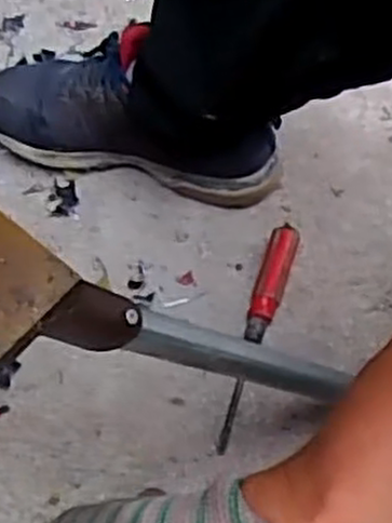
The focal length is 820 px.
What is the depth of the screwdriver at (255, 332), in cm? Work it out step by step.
Edges: (292, 225), (216, 452)
True size across the view ≈ 20.0 cm
Size in the image = sqrt((292 - 216)^2 + (452 - 225)^2) = 239 px
Depth = focal length * true size / size in the image = 820 * 20.0 / 239 = 68.6 cm
